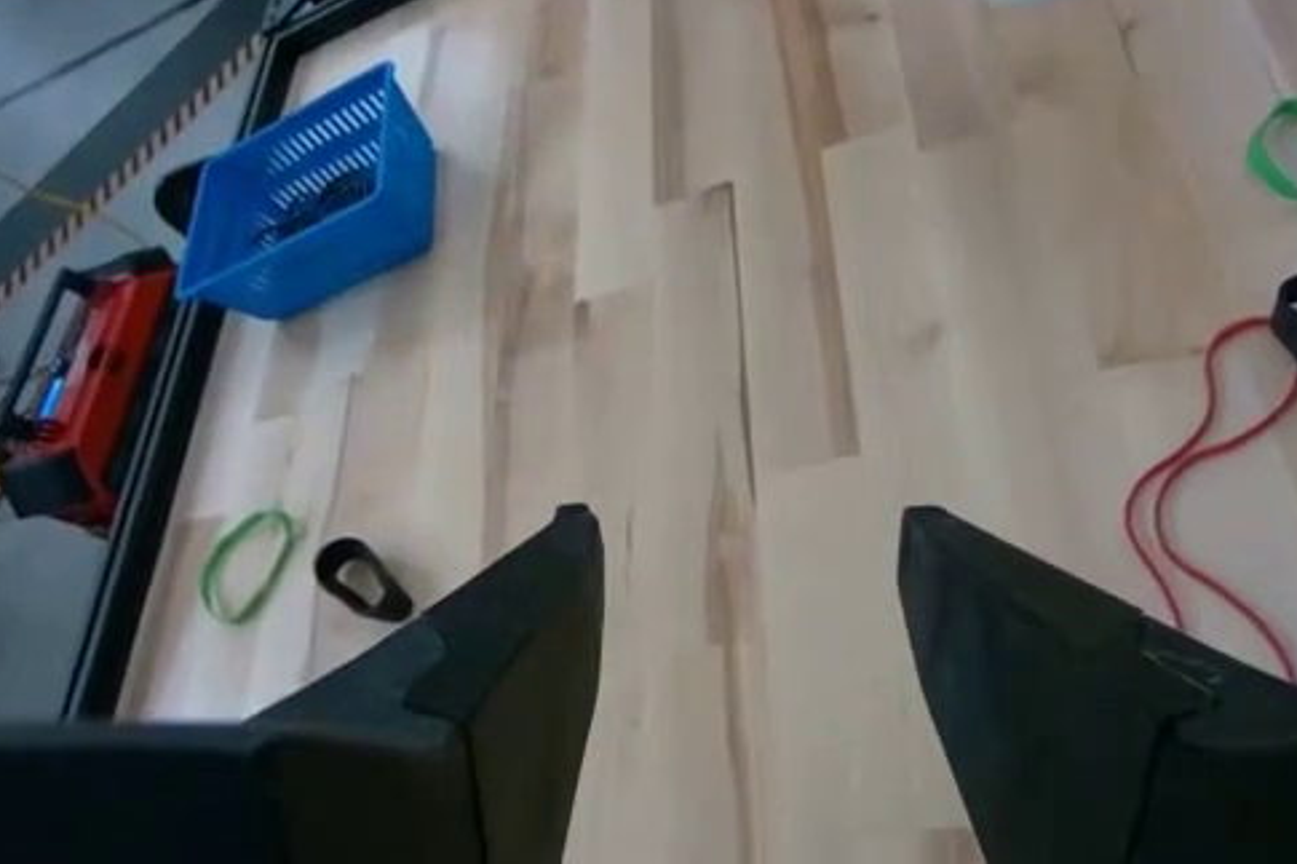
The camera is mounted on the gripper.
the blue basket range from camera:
47.0 centimeters
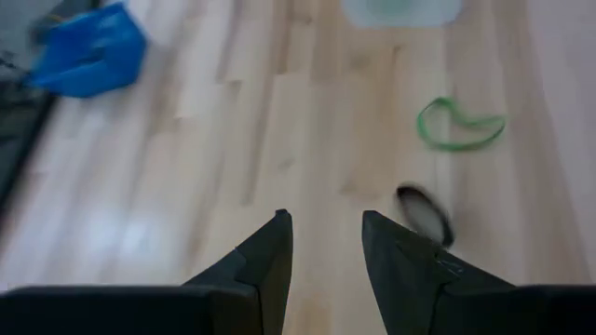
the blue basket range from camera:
49.4 centimeters
